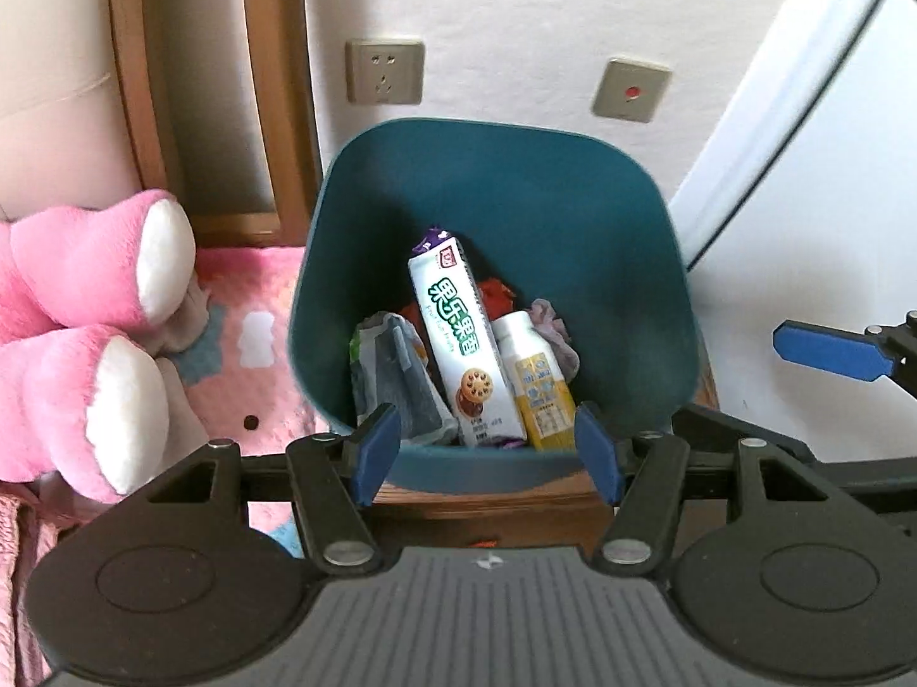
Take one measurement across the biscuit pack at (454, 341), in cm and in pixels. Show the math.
Physical span ~ 4.6 cm
Edges: (431, 349), (490, 330)
Span in the image = sqrt((490 - 431)**2 + (349 - 330)**2) = 62 px
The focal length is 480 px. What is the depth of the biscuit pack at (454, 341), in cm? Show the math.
Distance = focal length * physical span / span in the image = 480 * 4.6 / 62 = 35.6 cm
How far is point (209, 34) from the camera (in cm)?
34.3
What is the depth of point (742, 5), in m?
0.386
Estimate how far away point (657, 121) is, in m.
0.542
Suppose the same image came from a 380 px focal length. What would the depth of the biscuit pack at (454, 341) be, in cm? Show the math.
Distance = focal length * physical span / span in the image = 380 * 4.6 / 62 = 28.2 cm
